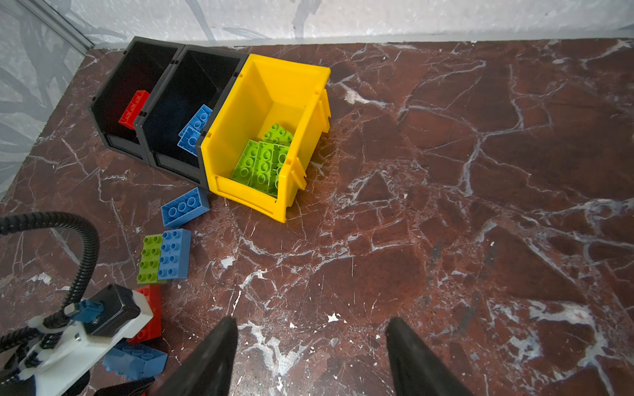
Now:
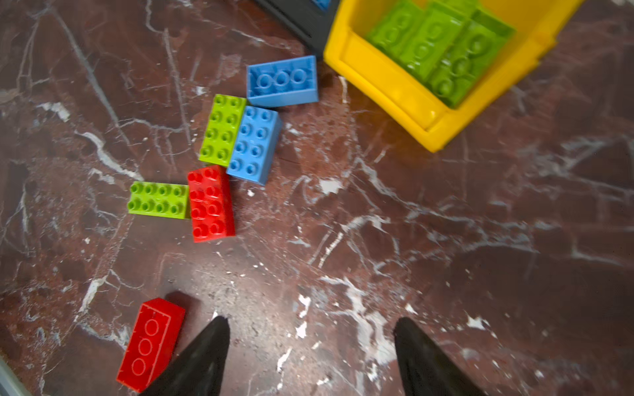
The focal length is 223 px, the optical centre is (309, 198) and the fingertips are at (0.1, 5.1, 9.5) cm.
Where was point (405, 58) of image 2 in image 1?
[255, 172]
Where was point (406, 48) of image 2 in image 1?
[257, 167]
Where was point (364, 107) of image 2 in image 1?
[238, 204]
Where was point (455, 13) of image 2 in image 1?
[273, 142]
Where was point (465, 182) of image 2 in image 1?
[303, 228]
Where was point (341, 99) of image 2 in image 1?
[224, 204]
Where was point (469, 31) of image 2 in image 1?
[278, 152]
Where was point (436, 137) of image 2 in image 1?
[277, 214]
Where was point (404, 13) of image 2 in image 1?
[252, 148]
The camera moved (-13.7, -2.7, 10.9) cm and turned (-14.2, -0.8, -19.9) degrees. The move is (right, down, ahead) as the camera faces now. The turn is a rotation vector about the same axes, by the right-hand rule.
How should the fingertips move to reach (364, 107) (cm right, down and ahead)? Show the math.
In image 1: (238, 204)
Lens distortion: small
With the camera's turn undone = (238, 204) rotated by (14.2, 0.8, 19.9) degrees = (251, 124)
Parallax in x = 251 - 364 = -113 px
Pixels from centre = 251 - 309 = -58 px
Depth = (focal length × move right - pixels from centre × move ahead) / parallax = (223 × (-13.7) - (-58) × 10.9) / (-113) = (-3055.1 - (-632.2)) / (-113) = -2422.9 / (-113) = 21.4 cm
Right of the camera ≈ 5.3 cm
Down from the camera ≈ -8.3 cm
From the fingertips = (right, down, depth) - fingertips = (5.3, -8.3, 21.4) - (0.1, 5.1, 9.5) = (5.2, -13.4, 11.9) cm
Would closing now pinch that exact spot? no
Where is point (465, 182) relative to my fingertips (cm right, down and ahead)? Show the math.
In image 1: (303, 228)
Lens distortion: small
With the camera's turn undone = (303, 228) rotated by (14.2, 0.8, 19.9) degrees = (306, 170)
Parallax in x = 306 - 465 = -159 px
Pixels from centre = 306 - 309 = -3 px
Depth = (focal length × move right - pixels from centre × move ahead) / parallax = (223 × (-13.7) - (-3) × 10.9) / (-159) = (-3055.1 - (-32.7)) / (-159) = -3022.4 / (-159) = 19.0 cm
Right of the camera = (x - centre x) × depth / focal length = (465 - 309) × 19.0 / 223 = 13.3 cm
Down from the camera = (y - centre y) × depth / focal length = (182 - 198) × 19.0 / 223 = -1.4 cm
From the fingertips = (right, down, depth) - fingertips = (13.3, -1.4, 19.0) - (0.1, 5.1, 9.5) = (13.2, -6.5, 9.5) cm
Would closing now pinch that exact spot? no
